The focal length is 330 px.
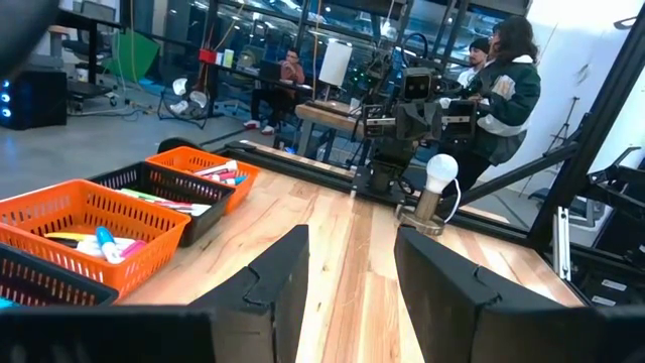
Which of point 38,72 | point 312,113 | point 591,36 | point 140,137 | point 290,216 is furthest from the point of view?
point 591,36

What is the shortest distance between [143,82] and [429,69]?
182.72 inches

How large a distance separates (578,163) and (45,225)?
85.9 centimetres

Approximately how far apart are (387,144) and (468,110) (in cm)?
18.5

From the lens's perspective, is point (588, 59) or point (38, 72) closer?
point (38, 72)

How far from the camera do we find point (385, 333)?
35.6 centimetres

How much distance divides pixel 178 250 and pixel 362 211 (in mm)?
375

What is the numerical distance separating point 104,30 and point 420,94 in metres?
4.727

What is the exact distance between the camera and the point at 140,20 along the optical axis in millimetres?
4024

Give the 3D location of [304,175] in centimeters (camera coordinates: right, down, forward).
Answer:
(-4.6, -2.0, 76.1)

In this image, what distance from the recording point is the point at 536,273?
596 millimetres

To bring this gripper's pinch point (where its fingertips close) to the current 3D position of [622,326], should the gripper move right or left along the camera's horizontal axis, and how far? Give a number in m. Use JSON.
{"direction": "right", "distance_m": 0.023}

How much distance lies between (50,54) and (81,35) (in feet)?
1.978

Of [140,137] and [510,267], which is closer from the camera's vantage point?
[510,267]

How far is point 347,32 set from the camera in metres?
3.436

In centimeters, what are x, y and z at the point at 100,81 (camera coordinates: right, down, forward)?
(-282.9, -130.4, 407.3)

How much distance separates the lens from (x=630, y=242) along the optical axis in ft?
7.849

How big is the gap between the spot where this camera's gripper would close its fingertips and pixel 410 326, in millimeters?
317

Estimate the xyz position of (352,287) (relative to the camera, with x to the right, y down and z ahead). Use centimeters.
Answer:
(3.5, 13.2, 41.8)

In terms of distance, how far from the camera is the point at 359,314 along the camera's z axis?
14.79 inches

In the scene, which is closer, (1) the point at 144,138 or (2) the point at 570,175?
(2) the point at 570,175

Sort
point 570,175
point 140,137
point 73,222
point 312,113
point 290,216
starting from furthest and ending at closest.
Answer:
point 140,137 > point 312,113 > point 570,175 > point 290,216 > point 73,222

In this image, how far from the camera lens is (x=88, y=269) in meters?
0.276

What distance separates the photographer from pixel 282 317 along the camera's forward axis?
0.067 metres

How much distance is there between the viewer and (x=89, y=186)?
14.95 inches

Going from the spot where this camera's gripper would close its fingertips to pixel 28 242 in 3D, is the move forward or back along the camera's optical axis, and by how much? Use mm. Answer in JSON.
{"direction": "forward", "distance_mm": 168}

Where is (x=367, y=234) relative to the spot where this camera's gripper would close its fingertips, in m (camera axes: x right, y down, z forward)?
(0.065, 0.069, 0.465)
